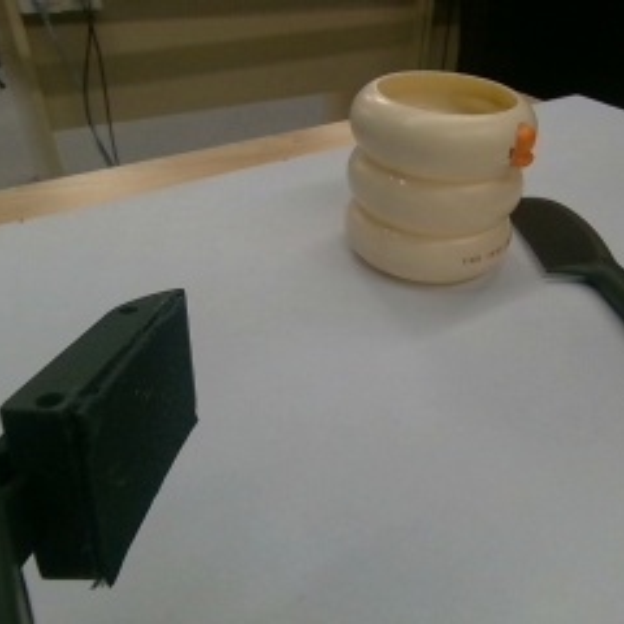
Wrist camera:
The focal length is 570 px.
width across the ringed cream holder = 0.096 m
